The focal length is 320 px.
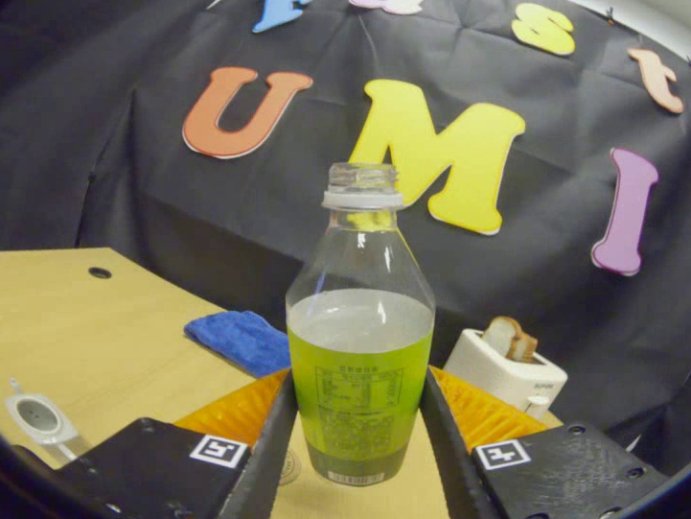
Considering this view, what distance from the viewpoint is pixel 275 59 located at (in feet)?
2.041

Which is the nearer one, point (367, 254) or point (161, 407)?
point (367, 254)

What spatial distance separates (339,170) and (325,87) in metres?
0.614

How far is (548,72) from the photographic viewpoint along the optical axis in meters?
0.459

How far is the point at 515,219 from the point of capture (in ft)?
1.611

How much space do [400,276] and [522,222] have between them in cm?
48.4

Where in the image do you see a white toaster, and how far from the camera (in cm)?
[508,374], 31.5 cm

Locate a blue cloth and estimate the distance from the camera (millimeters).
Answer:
[239,338], 453 millimeters

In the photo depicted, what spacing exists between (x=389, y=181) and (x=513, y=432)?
0.114m

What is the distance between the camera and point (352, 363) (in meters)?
0.103

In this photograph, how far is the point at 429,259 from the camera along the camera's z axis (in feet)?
1.756

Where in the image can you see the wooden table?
[67,315]

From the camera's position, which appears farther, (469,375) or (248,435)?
(469,375)

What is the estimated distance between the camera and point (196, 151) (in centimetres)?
64.5

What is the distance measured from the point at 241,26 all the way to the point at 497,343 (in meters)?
1.147

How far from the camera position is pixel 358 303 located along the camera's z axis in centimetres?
10.7

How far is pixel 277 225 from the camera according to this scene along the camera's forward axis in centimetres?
59.1

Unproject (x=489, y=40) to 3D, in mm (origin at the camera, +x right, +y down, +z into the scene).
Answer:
(337, -586, 494)

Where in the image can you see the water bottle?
[360, 342]

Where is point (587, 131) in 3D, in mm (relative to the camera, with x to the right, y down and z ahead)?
(498, -288, 436)

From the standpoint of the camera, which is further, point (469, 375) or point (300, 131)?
point (300, 131)
